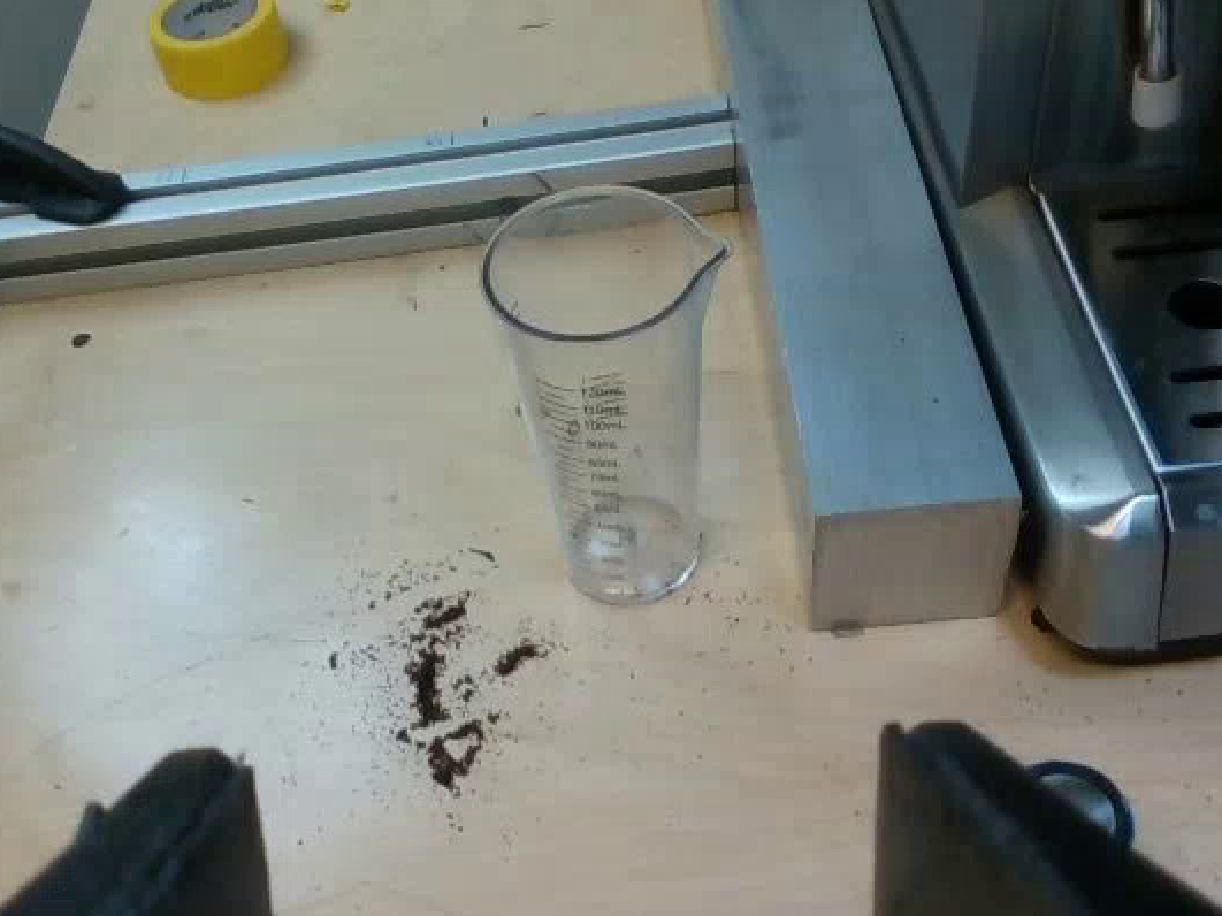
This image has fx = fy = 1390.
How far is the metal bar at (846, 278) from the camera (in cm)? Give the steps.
Physical span ≈ 5.1 cm
Opposite edges: (768, 293), (947, 261)
Span in the image = sqrt((947 - 768)^2 + (293 - 261)^2) = 182 px
Depth = focal length * physical span / span in the image = 1390 * 5.1 / 182 = 39.0 cm
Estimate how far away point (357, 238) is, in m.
0.51
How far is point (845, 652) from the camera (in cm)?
38.5
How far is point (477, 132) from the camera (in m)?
0.52
